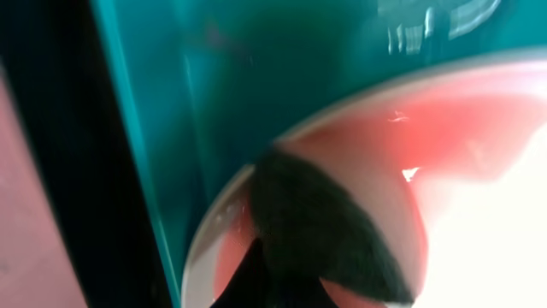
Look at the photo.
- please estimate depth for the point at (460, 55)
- 7.2 centimeters.
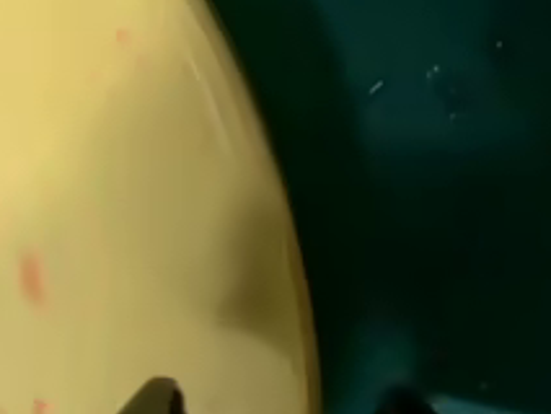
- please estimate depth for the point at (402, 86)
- 9.7 centimeters.
